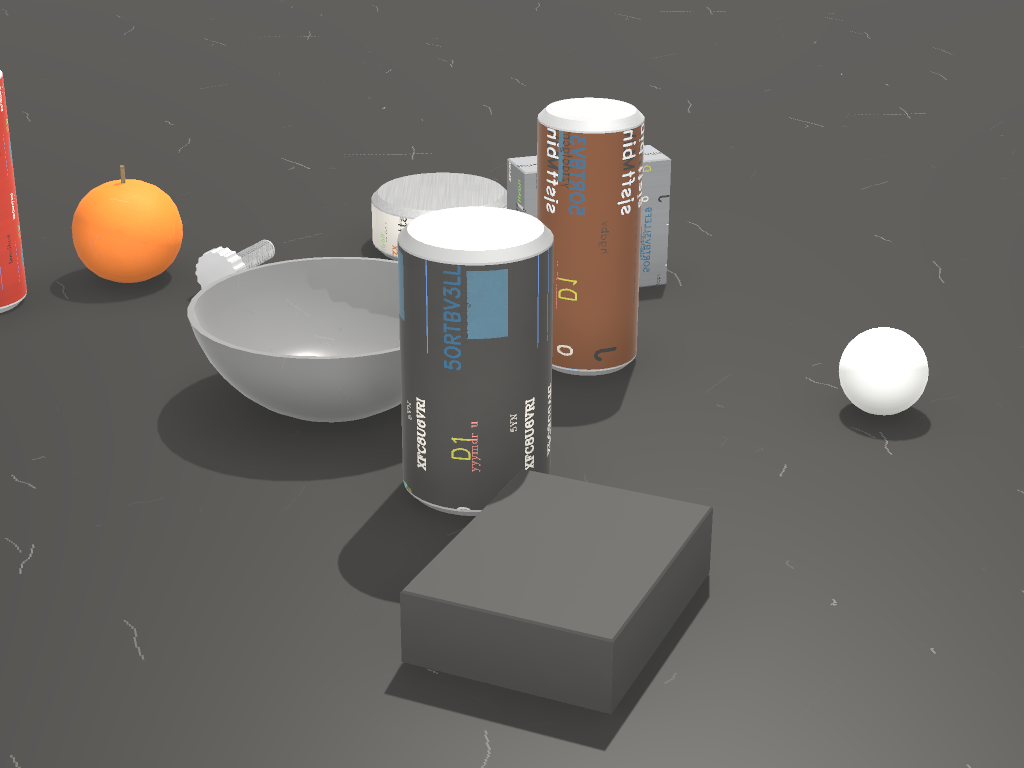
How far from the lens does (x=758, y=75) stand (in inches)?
59.25

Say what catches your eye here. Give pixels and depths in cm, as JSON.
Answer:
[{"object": "bolt", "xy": [231, 262], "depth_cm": 100.5}, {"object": "bowl", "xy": [306, 325], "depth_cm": 93.2}]

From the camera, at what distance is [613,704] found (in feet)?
2.099

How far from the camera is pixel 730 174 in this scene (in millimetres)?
1245

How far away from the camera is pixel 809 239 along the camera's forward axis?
1.118 meters

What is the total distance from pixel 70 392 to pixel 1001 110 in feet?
2.683

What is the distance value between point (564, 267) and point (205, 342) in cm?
18.3

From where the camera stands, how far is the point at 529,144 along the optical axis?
1312 millimetres

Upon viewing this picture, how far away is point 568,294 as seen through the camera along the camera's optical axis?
2.955 ft

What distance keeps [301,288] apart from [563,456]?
187 millimetres

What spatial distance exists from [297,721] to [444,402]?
171 millimetres

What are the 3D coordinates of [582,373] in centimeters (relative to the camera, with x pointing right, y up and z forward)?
(3.6, 0.5, 91.8)

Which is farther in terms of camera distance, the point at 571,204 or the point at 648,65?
the point at 648,65

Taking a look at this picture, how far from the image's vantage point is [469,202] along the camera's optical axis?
3.513 ft

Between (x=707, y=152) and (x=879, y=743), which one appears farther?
(x=707, y=152)

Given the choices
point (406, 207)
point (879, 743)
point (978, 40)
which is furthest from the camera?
point (978, 40)

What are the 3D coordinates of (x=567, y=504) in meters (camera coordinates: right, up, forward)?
(0.022, -0.049, 0.721)

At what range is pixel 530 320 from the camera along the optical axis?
2.454ft
